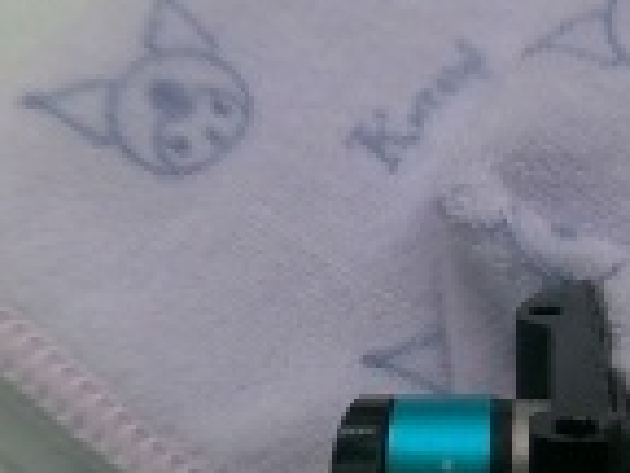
### Camera distance of pixel (273, 413), in cm?
about 11.2 centimeters

### Camera distance of pixel (496, 37), in cm?
about 16.0 centimeters

### Camera distance of pixel (225, 457), in cm?
about 10.8 centimeters

